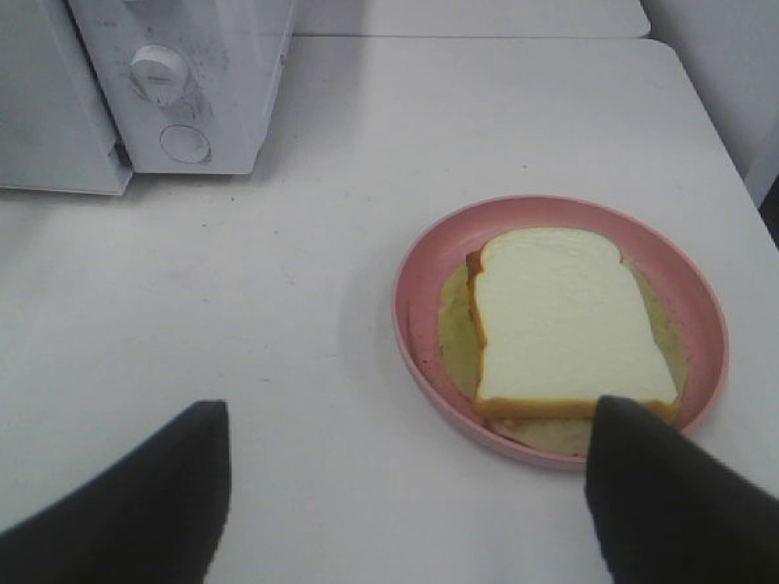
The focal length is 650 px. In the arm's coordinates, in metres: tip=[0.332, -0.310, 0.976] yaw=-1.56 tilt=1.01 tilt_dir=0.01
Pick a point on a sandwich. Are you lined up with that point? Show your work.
Sandwich: pixel (559, 318)
Spot straight below the gripper: below the image
Offset right in the image ≈ 0.095 m
Offset up in the image ≈ 0.163 m
Image right, in the arm's axes = (cos(yaw), sin(yaw)) = (cos(-1.56), sin(-1.56)) = (0.011, -1.000)
Image up, in the arm's axes = (-sin(yaw), cos(yaw)) = (1.000, 0.011)
Move = offset right × image right + offset up × image up = 0.095 × (0.011, -1.000) + 0.163 × (1.000, 0.011) = (0.164, -0.093) m
Goal = tip + move = (0.332, -0.310) + (0.164, -0.093) = (0.496, -0.403) m
Distance to move = √(0.164² + (-0.093)²) = 0.189 m
Lined up (within 0.02 m)? 0.189 ≥ 0.02, so no
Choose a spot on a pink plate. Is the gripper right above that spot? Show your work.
Pink plate: pixel (423, 269)
Spot straight below the gripper: below the image
Offset right in the image ≈ 0.018 m
Offset up in the image ≈ 0.230 m
Image right, in the arm's axes = (cos(yaw), sin(yaw)) = (cos(-1.56), sin(-1.56)) = (0.011, -1.000)
Image up, in the arm's axes = (-sin(yaw), cos(yaw)) = (1.000, 0.011)
Move = offset right × image right + offset up × image up = 0.018 × (0.011, -1.000) + 0.230 × (1.000, 0.011) = (0.230, -0.015) m
Goal = tip + move = (0.332, -0.310) + (0.230, -0.015) = (0.562, -0.325) m
Distance to move = √(0.230² + (-0.015)²) = 0.230 m
Lined up (within 0.02 m)? 0.230 ≥ 0.02, so no
